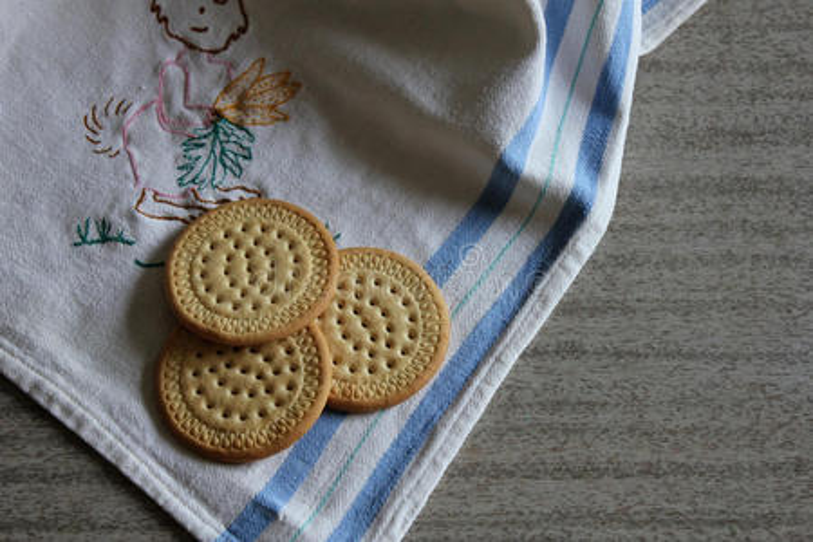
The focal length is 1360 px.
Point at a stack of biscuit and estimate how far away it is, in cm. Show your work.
Location: (288, 329)
Edges: (161, 355), (443, 304)
Apparent span = sqrt((443 - 161)^2 + (355 - 304)^2) = 287 px
Actual span ≈ 11.1 cm
Depth = focal length * actual span / apparent span = 1360 * 11.1 / 287 = 52.6 cm
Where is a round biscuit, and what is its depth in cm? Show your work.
Location: (242, 392)
Edges: (159, 401), (329, 383)
Apparent span = sqrt((329 - 159)^2 + (401 - 383)^2) = 171 px
Actual span ≈ 6.5 cm
Depth = focal length * actual span / apparent span = 1360 * 6.5 / 171 = 51.7 cm
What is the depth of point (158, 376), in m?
0.524
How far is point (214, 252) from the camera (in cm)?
53.9
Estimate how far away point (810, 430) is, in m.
0.544
